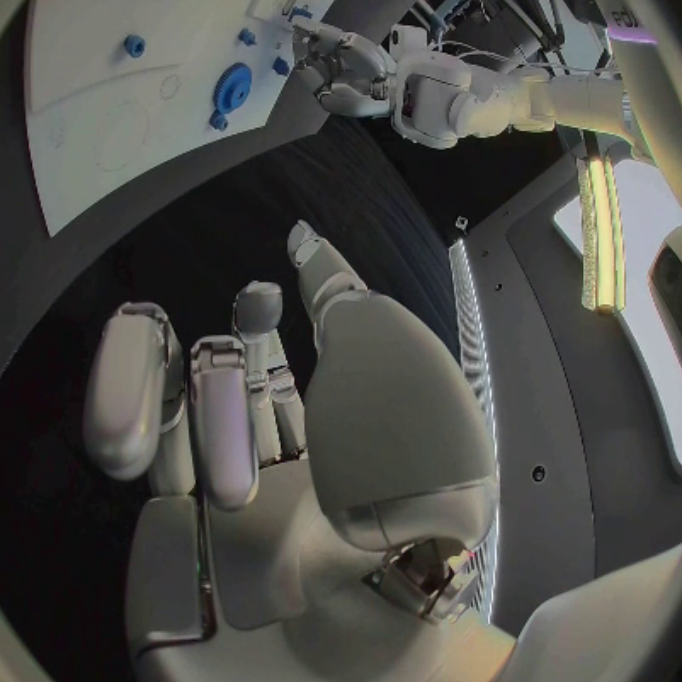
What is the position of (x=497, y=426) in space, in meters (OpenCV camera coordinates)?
(1.024, 0.451, 1.278)

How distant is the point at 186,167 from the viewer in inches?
9.72

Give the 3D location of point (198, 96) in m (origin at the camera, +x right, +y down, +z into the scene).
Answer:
(-0.157, -0.221, 0.165)

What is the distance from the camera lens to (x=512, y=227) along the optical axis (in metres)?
2.083

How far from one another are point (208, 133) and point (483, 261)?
2636mm

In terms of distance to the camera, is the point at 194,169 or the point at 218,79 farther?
the point at 194,169

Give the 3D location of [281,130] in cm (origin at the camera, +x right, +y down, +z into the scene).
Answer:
(-13.4, -40.1, 43.9)

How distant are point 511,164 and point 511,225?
2.373 feet

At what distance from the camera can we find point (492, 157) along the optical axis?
6.985 feet

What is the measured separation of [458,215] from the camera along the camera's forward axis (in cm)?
262.5

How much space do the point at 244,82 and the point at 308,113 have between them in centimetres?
37.8

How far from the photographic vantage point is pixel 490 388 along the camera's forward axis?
4.750ft

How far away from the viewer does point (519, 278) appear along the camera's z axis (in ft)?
5.648

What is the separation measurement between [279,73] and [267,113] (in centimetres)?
9.7

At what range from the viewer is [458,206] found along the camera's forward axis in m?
2.566

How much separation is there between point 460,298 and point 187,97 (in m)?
2.420

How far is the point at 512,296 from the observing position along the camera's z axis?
5.524 feet

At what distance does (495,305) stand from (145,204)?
7.450 ft

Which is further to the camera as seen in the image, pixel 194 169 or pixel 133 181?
pixel 194 169

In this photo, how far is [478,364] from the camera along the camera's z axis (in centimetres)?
161.3
